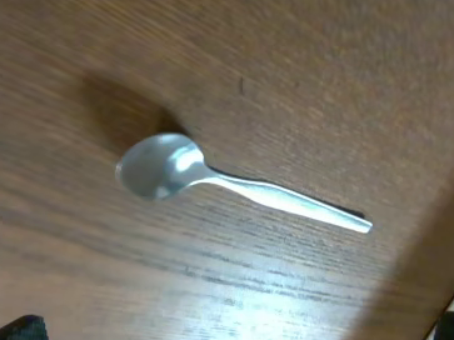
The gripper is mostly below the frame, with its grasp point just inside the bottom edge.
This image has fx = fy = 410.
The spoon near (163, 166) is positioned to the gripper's left.
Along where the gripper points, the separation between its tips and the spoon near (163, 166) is 0.074 m.
